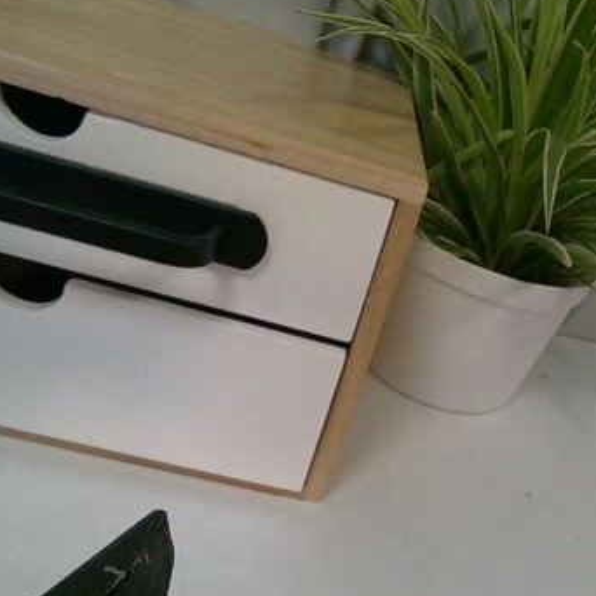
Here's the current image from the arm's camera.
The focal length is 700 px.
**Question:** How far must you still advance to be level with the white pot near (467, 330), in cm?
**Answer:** Approximately 37.0 cm.

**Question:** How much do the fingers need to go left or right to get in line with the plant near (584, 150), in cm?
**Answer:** Roughly 11.1 cm right for the plant near (584, 150).

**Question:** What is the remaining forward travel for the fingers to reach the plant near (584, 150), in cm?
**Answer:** About 35.3 cm along the axis.

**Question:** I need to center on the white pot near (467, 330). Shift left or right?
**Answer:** Looks like right.

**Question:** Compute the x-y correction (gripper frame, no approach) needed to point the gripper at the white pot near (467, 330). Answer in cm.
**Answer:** Shift 4.9 cm right and 15.3 cm down.

